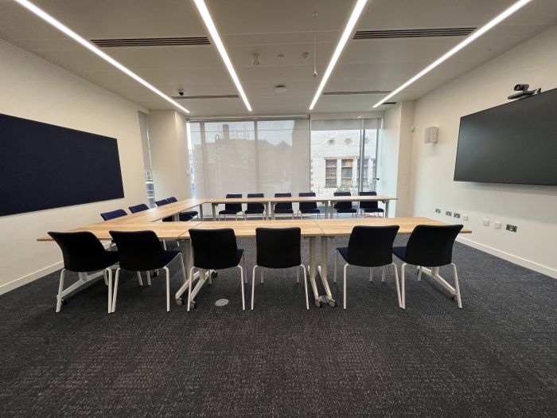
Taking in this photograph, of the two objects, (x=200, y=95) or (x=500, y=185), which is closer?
(x=500, y=185)

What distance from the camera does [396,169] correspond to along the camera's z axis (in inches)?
231

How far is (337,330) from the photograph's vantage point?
1.99 meters

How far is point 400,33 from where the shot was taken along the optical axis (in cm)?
271

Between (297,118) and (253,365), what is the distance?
6.35 metres

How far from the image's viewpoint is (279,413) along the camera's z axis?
130 centimetres

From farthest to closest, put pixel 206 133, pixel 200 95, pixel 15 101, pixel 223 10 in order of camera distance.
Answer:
pixel 206 133 → pixel 200 95 → pixel 15 101 → pixel 223 10

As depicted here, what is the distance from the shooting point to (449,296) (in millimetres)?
2439

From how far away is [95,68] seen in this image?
3.47 m

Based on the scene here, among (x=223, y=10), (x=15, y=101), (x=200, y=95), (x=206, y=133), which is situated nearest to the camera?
(x=223, y=10)

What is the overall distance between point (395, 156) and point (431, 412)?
230 inches

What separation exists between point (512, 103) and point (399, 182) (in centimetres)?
293

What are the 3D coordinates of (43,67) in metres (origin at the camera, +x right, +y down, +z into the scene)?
(-3.36, -2.02, 3.13)

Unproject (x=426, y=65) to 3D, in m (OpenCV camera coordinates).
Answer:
(2.46, -2.38, 3.64)

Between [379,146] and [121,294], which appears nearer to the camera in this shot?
[121,294]

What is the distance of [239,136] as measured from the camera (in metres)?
6.72

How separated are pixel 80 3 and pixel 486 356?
470 cm

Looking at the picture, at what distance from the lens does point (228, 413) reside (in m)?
1.31

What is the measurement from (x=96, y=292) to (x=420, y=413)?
3.36 meters

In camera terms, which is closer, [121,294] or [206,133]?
[121,294]

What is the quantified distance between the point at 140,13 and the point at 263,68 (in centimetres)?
178

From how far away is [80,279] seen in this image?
2.64 meters

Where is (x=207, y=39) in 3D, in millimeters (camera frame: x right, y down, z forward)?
(-890, -2118, 2738)
